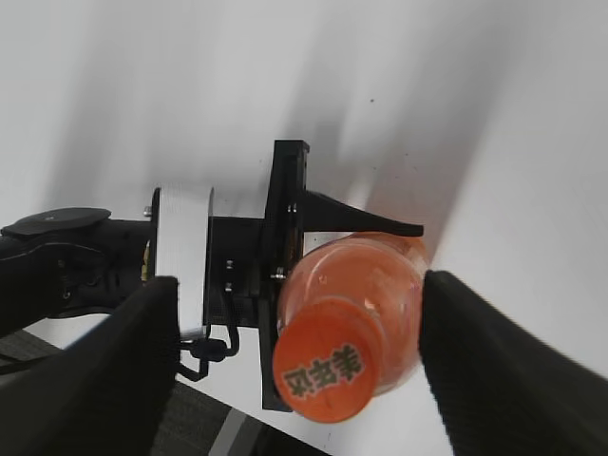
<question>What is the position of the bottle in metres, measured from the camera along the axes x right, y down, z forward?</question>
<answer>0.015, 0.028, 0.149</answer>
